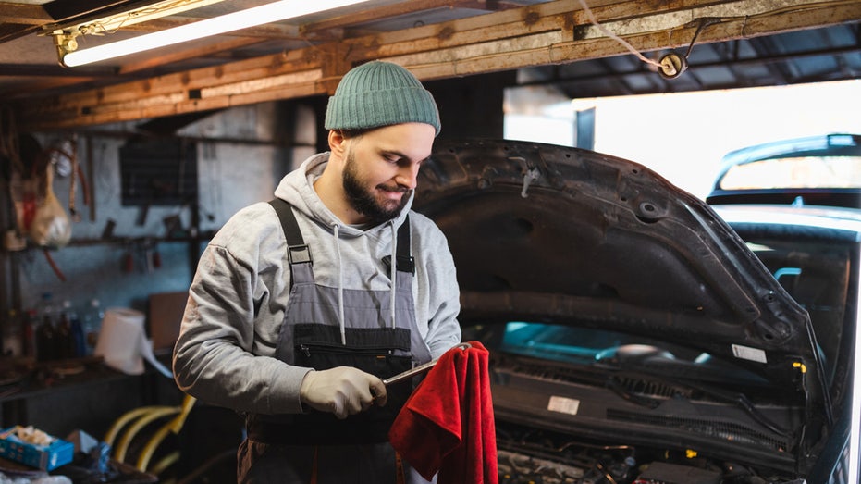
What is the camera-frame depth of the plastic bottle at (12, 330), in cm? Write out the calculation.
Opposite edges: (11, 309), (11, 357)
Actual size across the view ≈ 37.5 cm
Size in pixels = 357 − 309 = 48 px
Focal length ≈ 720 px
Depth = focal length × actual size ÷ size in pixels = 720 × 37.5 ÷ 48 = 562.5 cm
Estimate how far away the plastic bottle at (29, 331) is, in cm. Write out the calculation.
Opposite edges: (30, 309), (30, 358)
Actual size across the view ≈ 38.5 cm
Size in pixels = 358 − 309 = 49 px
Depth = focal length × actual size ÷ size in pixels = 720 × 38.5 ÷ 49 = 565.7 cm
